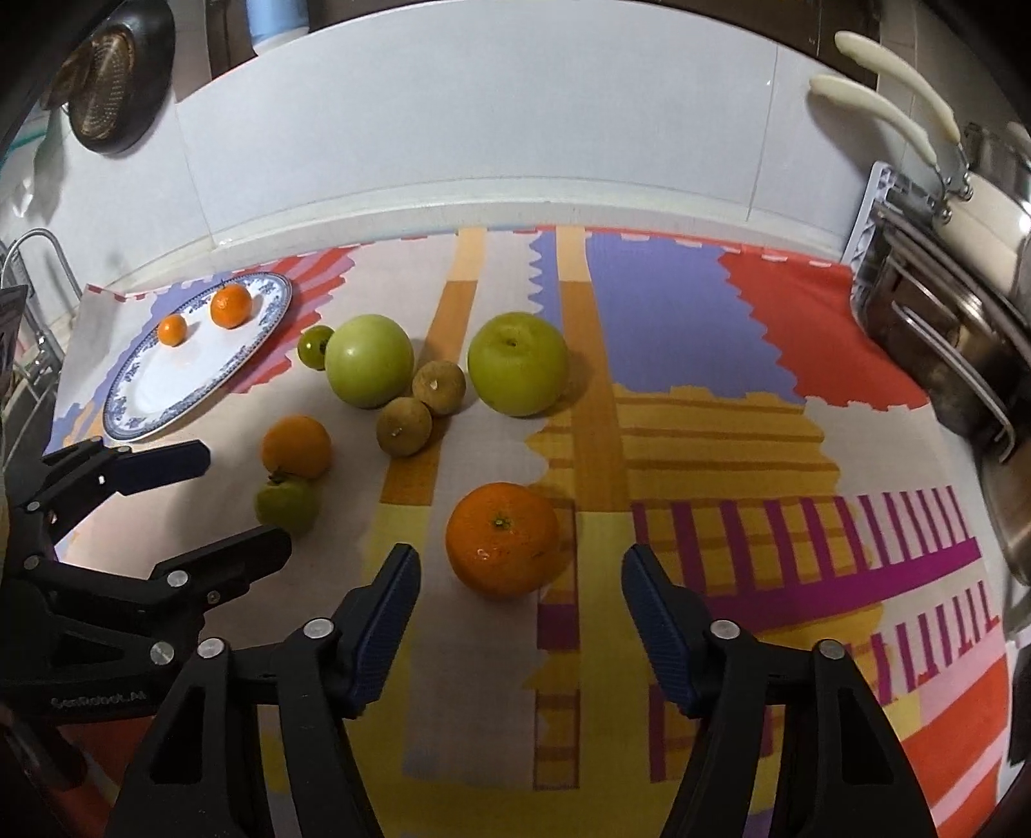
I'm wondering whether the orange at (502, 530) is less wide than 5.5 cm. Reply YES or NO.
YES
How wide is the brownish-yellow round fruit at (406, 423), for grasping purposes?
Around 2.6 cm
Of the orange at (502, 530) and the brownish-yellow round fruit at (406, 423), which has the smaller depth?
The orange
